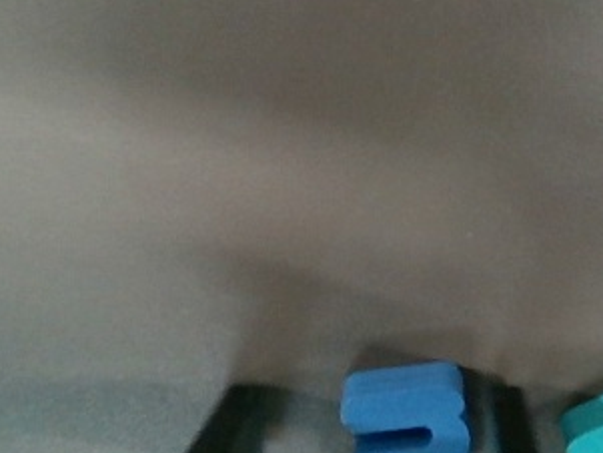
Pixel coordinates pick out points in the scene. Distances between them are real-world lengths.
What is the direct line distance between point 475,357 and point 579,405? -> Approximately 2.5 cm
Identify whichever of point 157,407 and point 229,199 lies farther from the camera. -> Point 157,407
Quick one: depth of point 579,405? -> Approximately 15.5 cm
How far from the camera would you say point 141,323 is? -> Approximately 15.2 cm
How far away from the viewer does point 475,357 sit? -> Approximately 15.1 cm
Depth to point 395,97, please. -> Approximately 12.8 cm
How far does point 429,407 lie from the point of view of this shot? -> Approximately 14.5 cm
